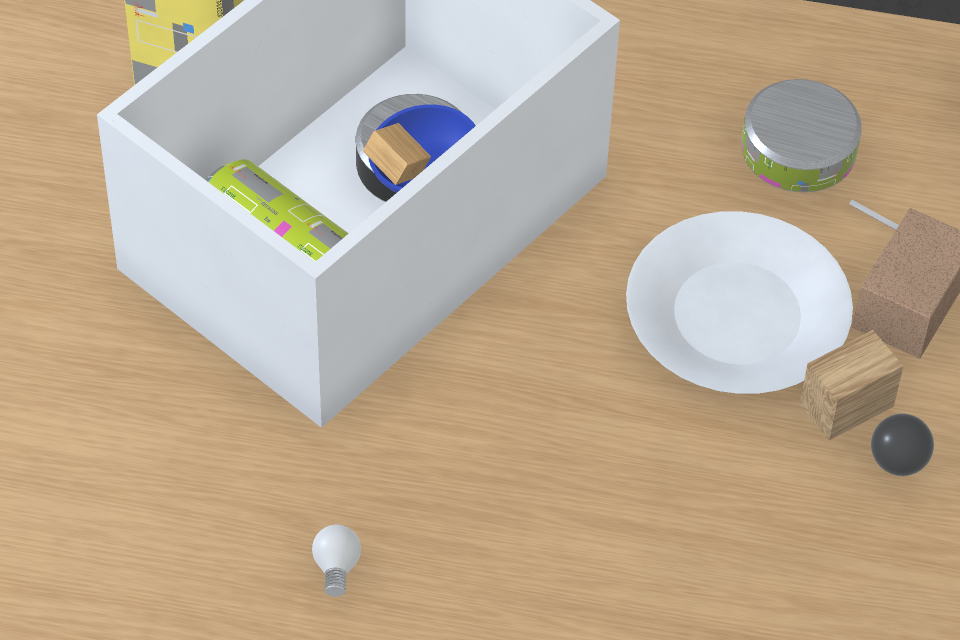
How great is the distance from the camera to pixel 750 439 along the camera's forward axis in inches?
78.31

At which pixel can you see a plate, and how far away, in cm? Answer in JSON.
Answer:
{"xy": [738, 301], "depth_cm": 205.3}

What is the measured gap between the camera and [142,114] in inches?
76.84

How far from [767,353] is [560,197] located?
0.617 ft

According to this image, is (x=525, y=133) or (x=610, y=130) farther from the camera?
(x=610, y=130)

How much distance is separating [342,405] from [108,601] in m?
0.214

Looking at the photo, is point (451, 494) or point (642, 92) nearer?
point (451, 494)

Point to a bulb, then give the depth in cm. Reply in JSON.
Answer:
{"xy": [336, 556], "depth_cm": 189.6}

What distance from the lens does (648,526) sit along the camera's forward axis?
194.6 cm

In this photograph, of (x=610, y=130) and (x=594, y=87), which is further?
(x=610, y=130)

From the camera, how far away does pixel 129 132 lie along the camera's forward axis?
6.290ft

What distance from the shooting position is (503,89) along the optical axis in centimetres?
212.8

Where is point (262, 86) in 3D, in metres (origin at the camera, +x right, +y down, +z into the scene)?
(-0.154, -0.165, 2.055)

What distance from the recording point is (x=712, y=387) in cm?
199.1

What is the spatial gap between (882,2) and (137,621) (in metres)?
1.682

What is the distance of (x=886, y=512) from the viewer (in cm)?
195.7

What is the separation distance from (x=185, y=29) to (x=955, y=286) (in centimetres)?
56.9

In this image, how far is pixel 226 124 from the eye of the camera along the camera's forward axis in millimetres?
2046

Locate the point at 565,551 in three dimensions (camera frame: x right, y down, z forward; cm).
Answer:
(5.7, 15.4, 193.3)
